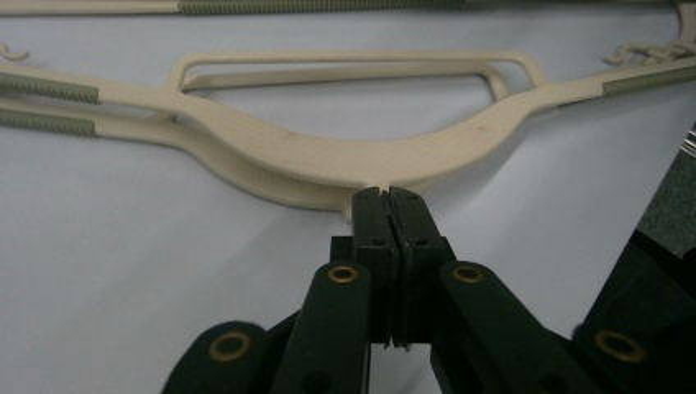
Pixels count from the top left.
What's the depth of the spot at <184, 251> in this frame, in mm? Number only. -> 128
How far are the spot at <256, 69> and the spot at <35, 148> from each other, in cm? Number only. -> 9.6
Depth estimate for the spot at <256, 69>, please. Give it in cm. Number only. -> 16.7
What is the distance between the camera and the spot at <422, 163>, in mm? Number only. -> 116
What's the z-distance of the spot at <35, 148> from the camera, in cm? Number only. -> 14.2
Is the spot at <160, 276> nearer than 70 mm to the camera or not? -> no
